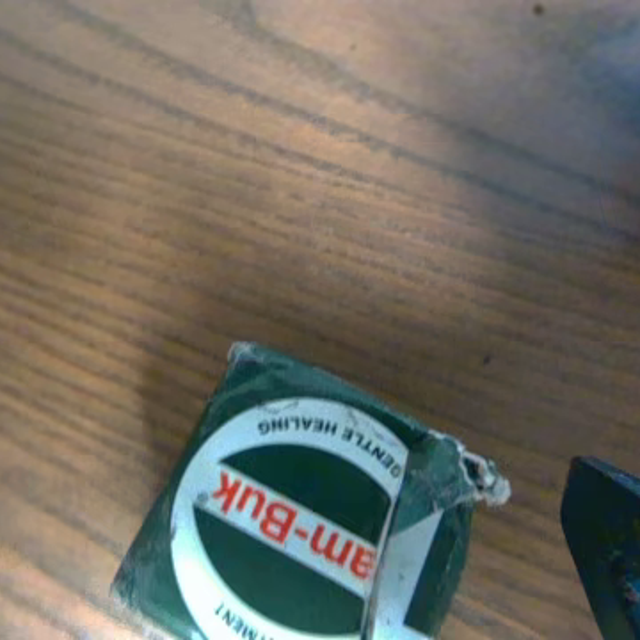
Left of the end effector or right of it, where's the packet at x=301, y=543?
right
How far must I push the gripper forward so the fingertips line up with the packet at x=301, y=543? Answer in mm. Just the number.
13
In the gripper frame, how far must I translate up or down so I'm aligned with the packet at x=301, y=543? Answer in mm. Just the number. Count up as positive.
-17
